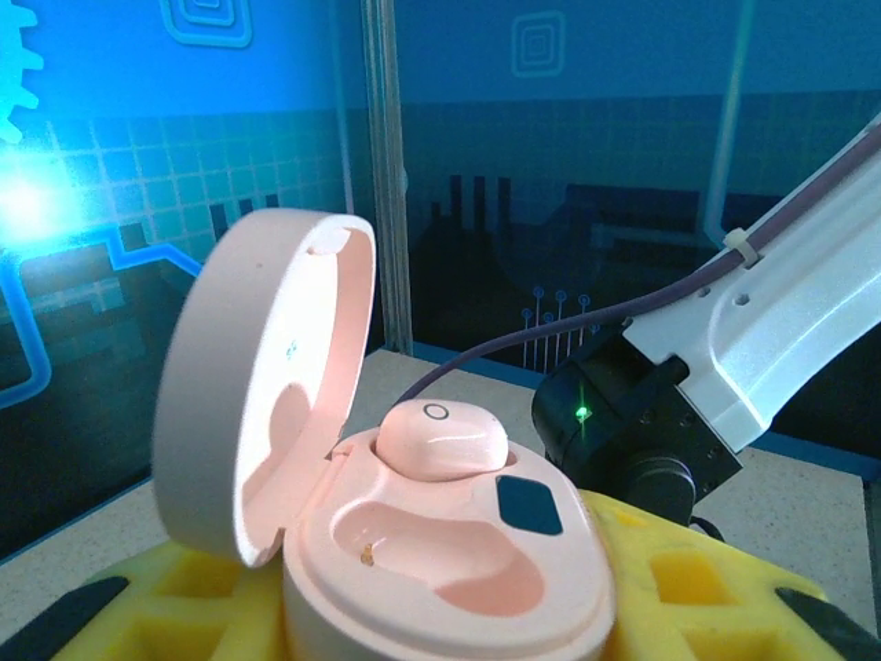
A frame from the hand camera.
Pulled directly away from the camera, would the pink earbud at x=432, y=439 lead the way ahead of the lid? Yes
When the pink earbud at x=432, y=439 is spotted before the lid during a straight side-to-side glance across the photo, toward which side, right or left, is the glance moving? Left
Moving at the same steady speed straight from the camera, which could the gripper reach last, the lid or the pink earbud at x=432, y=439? The pink earbud
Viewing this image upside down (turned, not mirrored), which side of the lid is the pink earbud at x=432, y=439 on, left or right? Left
